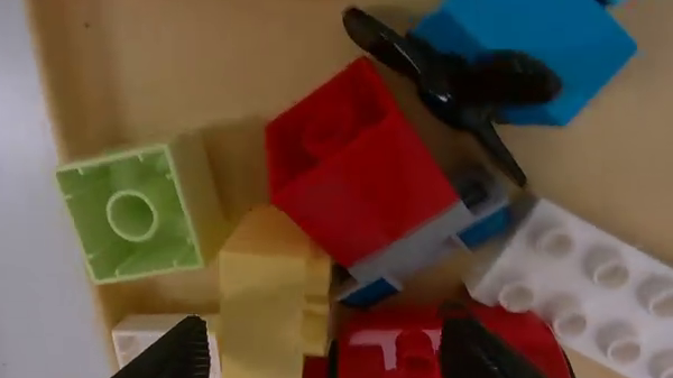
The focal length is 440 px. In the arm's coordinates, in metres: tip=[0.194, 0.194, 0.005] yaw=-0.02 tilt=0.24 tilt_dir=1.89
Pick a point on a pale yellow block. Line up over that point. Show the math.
Pale yellow block: pixel (264, 320)
Where the gripper would land: (329, 312)
Offset right in the image: about -0.016 m
Offset up in the image: about -0.001 m
Image right, in the arm's axes = (cos(yaw), sin(yaw)) = (cos(-0.02), sin(-0.02)) = (1.000, -0.020)
Image up, in the arm's axes = (-sin(yaw), cos(yaw)) = (0.020, 1.000)
Move = offset right * image right + offset up * image up = -0.016 * (1.000, -0.020) + (-0.001) * (0.020, 1.000) = (-0.016, -0.001) m
Goal = tip + move = (0.194, 0.194) + (-0.016, -0.001) = (0.178, 0.193) m
Length of the move = sqrt((-0.016)^2 + (-0.001)^2) = 0.016 m
Lined up already (within 0.02 m)? 0.016 < 0.02, so yes
